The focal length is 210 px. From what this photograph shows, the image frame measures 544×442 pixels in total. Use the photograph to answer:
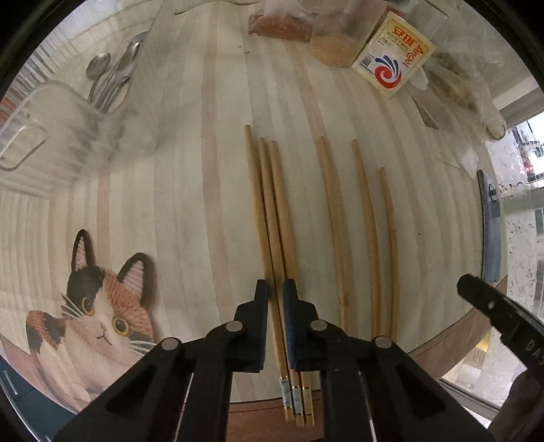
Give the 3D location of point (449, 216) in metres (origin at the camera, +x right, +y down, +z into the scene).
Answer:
(0.173, -0.015, 0.150)

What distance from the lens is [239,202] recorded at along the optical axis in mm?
129

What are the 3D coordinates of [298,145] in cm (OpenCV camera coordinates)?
(1.8, -6.0, 13.8)

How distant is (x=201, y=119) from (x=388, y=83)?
6.99 inches

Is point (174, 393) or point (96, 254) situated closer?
point (174, 393)

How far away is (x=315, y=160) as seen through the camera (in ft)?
0.453

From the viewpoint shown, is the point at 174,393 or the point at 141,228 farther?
the point at 141,228

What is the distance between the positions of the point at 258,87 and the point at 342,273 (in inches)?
6.15

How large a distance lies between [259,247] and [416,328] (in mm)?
152

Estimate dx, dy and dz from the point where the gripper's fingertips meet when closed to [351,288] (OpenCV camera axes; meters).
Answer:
(0.053, 0.004, 0.000)

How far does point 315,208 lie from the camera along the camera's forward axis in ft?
0.440

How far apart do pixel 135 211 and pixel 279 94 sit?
14.1 cm

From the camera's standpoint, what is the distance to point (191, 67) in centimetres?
13.6

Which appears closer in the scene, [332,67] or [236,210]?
[236,210]

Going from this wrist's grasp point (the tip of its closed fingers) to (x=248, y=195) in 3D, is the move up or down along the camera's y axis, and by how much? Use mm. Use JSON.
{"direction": "up", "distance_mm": 57}

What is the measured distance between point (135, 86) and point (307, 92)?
16.2 cm

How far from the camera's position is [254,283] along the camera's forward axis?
0.125 metres

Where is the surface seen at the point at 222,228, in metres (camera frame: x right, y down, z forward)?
(-0.031, -0.001, 0.126)

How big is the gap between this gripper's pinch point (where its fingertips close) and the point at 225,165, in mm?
84

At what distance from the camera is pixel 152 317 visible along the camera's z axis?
11.4 centimetres

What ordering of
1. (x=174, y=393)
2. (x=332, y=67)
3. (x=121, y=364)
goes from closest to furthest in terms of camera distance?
(x=174, y=393), (x=121, y=364), (x=332, y=67)

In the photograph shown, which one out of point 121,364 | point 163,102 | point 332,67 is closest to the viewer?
point 121,364

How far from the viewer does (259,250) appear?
0.127 metres

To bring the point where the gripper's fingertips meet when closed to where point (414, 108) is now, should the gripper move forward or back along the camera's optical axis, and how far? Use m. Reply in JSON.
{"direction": "forward", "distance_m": 0.029}

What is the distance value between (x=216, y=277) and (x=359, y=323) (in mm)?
104

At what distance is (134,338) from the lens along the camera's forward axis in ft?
0.360

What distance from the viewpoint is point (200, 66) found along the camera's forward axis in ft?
0.450
